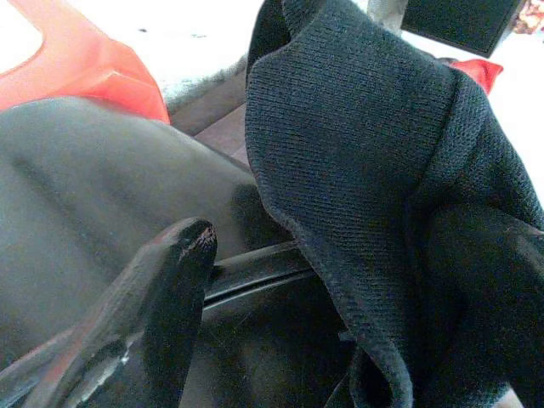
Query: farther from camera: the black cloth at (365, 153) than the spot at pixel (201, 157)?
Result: No
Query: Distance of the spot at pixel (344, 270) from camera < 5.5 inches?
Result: Yes
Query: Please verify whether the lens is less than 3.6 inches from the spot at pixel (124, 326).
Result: Yes
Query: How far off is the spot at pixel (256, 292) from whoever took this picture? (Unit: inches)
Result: Approximately 3.8 inches
